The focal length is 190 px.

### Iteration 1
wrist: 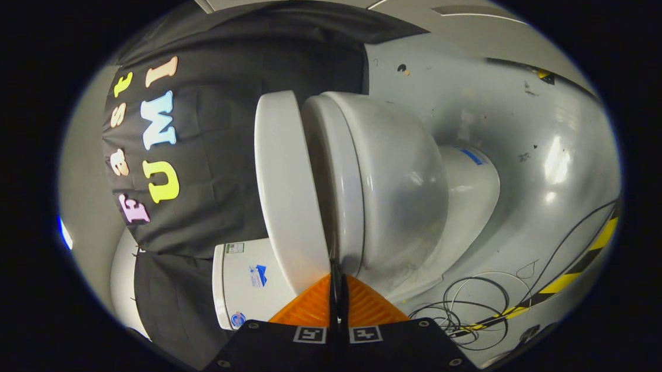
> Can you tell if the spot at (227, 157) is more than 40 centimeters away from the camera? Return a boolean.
true

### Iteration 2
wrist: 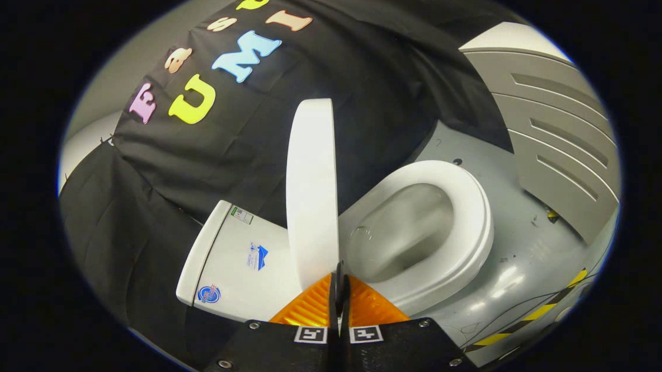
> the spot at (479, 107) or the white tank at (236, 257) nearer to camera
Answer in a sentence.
Comparing how far the spot at (479, 107) and the white tank at (236, 257) are from the camera, the nearer is the white tank at (236, 257).
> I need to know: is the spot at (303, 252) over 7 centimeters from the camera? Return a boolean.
true
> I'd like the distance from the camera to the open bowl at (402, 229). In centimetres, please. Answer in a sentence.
Relative to the camera, the open bowl at (402, 229) sits at a depth of 50.3 centimeters.
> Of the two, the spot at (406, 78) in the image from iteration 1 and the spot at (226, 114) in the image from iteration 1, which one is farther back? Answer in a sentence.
Out of the spot at (406, 78) in the image from iteration 1 and the spot at (226, 114) in the image from iteration 1, the one further from the camera is the spot at (226, 114) in the image from iteration 1.

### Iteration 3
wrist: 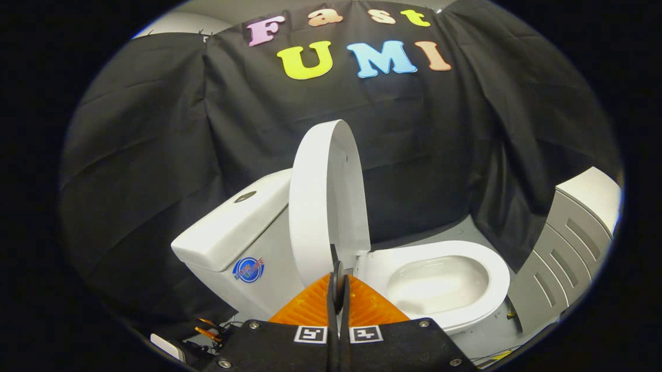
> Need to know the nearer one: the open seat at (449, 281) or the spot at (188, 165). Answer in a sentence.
The nearer to the camera, of the open seat at (449, 281) and the spot at (188, 165), is the open seat at (449, 281).
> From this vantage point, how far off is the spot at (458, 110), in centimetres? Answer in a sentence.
The spot at (458, 110) appears at a camera distance of 94.8 centimeters.
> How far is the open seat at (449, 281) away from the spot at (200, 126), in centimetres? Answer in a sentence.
Going straight from the open seat at (449, 281) to the spot at (200, 126) covers 138.8 centimeters.

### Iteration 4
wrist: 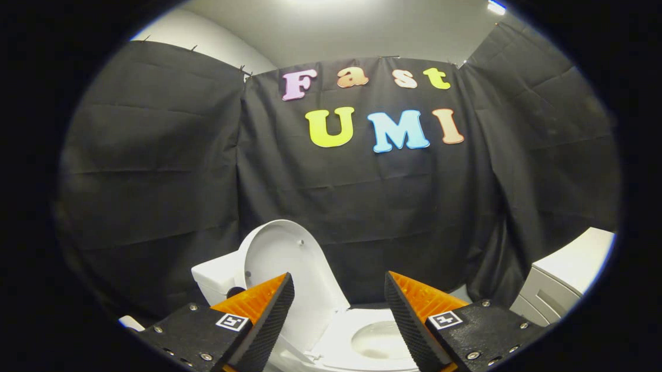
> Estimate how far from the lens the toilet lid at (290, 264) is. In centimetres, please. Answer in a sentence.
Relative to the camera, the toilet lid at (290, 264) sits at a depth of 47.6 centimeters.
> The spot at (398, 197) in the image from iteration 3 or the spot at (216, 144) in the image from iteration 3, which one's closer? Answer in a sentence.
Comparing the spot at (216, 144) in the image from iteration 3 and the spot at (398, 197) in the image from iteration 3, the smaller distance from the camera belongs to the spot at (216, 144) in the image from iteration 3.
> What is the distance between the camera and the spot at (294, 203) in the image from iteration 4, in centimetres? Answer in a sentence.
Along the camera's viewing axis, the spot at (294, 203) in the image from iteration 4 is 121.3 centimeters out.
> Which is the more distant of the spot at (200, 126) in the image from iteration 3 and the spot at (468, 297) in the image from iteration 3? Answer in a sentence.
Measured from the camera, the farther of the spot at (200, 126) in the image from iteration 3 and the spot at (468, 297) in the image from iteration 3 is the spot at (200, 126) in the image from iteration 3.
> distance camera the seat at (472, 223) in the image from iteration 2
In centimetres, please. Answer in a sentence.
From the lens, the seat at (472, 223) in the image from iteration 2 is about 23.1 centimeters away.
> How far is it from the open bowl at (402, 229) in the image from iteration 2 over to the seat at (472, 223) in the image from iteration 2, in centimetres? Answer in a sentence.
The real-world distance between the open bowl at (402, 229) in the image from iteration 2 and the seat at (472, 223) in the image from iteration 2 is approximately 28.3 centimeters.
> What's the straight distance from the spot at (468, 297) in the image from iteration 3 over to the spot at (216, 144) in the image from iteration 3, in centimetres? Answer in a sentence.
The estimated distance from the spot at (216, 144) in the image from iteration 3 to the spot at (468, 297) in the image from iteration 3 is 136.9 centimeters.
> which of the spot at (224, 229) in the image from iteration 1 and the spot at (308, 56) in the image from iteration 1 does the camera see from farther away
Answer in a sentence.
For the spot at (224, 229) in the image from iteration 1 versus the spot at (308, 56) in the image from iteration 1, the deeper object is the spot at (224, 229) in the image from iteration 1.
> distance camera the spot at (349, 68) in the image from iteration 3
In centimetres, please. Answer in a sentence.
The spot at (349, 68) in the image from iteration 3 is at a depth of 92.9 centimeters.
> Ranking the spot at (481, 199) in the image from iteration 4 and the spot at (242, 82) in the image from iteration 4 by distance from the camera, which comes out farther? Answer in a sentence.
Comparing the spot at (481, 199) in the image from iteration 4 with the spot at (242, 82) in the image from iteration 4, the object at greater depth is the spot at (242, 82) in the image from iteration 4.
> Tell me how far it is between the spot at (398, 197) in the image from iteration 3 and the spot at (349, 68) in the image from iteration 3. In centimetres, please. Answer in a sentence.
Between the spot at (398, 197) in the image from iteration 3 and the spot at (349, 68) in the image from iteration 3, the distance is 98.8 centimeters.
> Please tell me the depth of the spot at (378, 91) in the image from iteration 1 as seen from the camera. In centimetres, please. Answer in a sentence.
Along the camera's viewing axis, the spot at (378, 91) in the image from iteration 1 is 86.6 centimeters out.
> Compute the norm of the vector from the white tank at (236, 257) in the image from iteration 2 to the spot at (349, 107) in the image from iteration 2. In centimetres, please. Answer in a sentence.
Taking depth into account, the white tank at (236, 257) in the image from iteration 2 and the spot at (349, 107) in the image from iteration 2 are 105.6 centimeters apart.
